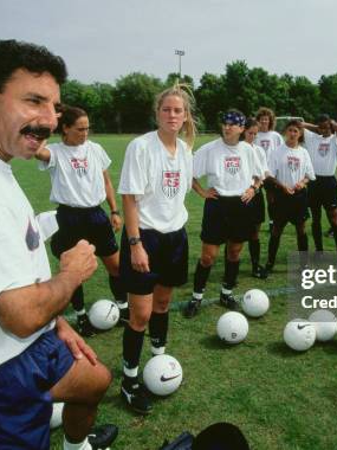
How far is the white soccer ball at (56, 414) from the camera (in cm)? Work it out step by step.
Edges: (58, 402), (55, 429)
Actual size ≈ 21.5 cm
Size in the image = √((58 − 55)² + (429 − 402)²) = 27 px
Focal length ≈ 400 px
Distance from the camera = focal length × actual size ÷ size in the image = 400 × 21.5 ÷ 27 = 318.5 cm
